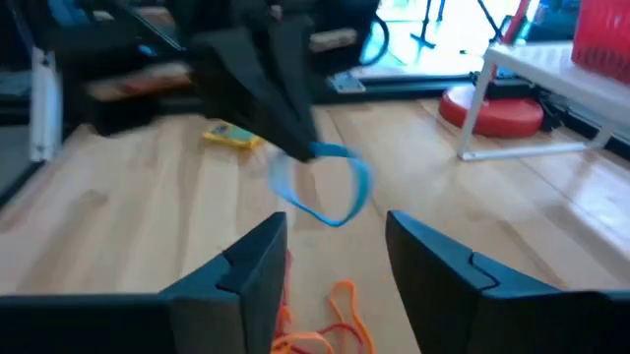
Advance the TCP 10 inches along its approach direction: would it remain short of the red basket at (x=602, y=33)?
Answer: no
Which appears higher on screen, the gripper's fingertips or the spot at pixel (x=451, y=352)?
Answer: the gripper's fingertips
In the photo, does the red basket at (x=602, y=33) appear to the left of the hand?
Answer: no
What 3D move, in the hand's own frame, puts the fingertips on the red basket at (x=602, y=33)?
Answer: 8.6 inches right / 2.8 inches up / 7.1 inches forward
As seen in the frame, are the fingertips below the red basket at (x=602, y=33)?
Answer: yes
